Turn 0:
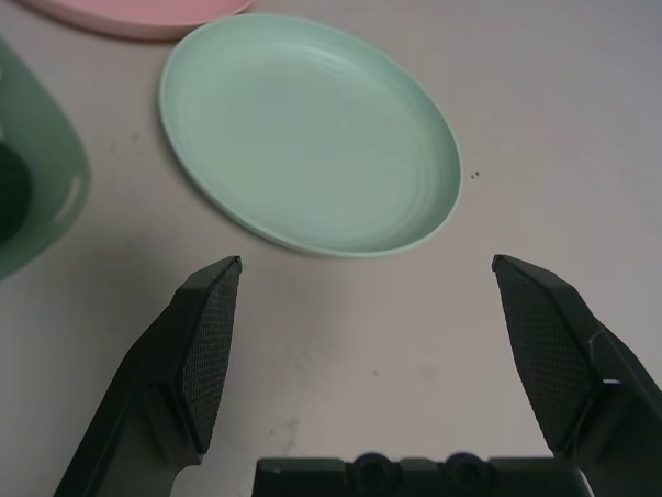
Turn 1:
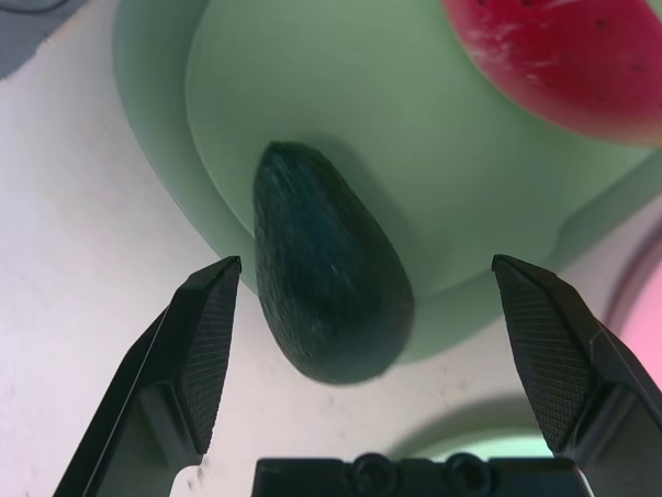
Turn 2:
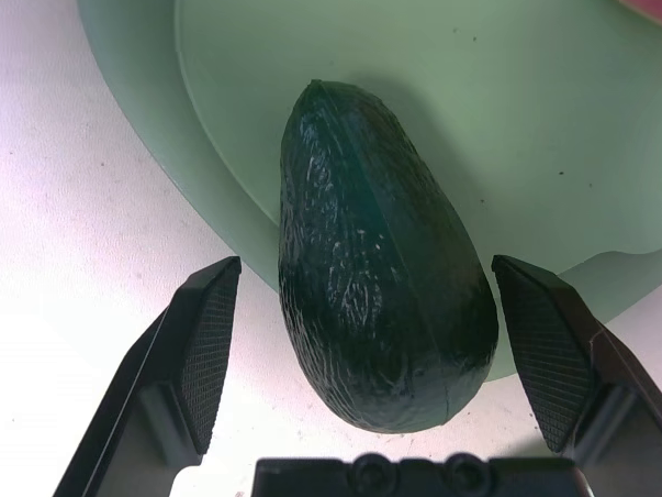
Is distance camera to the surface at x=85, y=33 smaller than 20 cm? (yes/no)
Yes.
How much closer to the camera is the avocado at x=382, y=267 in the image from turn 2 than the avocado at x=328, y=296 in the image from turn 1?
5.0 cm.
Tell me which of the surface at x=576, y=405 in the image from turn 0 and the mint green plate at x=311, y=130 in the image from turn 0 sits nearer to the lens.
The surface at x=576, y=405 in the image from turn 0.
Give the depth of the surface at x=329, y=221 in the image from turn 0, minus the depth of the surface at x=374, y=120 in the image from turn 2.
14.3 cm.
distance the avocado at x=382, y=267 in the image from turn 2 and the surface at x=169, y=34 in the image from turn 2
10.6 cm.
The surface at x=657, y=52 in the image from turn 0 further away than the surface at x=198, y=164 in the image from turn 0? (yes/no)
Yes.
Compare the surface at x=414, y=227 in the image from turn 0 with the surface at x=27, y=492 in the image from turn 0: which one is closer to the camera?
The surface at x=27, y=492 in the image from turn 0.
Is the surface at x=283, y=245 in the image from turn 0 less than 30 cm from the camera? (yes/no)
Yes.
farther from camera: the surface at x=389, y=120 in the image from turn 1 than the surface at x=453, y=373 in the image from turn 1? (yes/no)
No.
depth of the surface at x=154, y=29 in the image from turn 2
13.6 cm.
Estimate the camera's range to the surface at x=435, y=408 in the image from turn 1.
21.5 cm.
